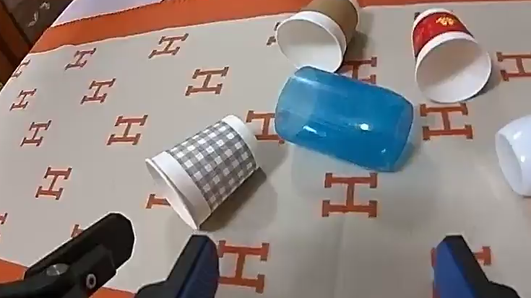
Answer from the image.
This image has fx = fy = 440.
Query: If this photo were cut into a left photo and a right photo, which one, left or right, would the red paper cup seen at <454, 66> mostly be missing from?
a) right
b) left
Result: b
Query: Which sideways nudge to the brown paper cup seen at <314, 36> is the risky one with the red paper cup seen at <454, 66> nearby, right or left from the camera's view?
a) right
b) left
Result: a
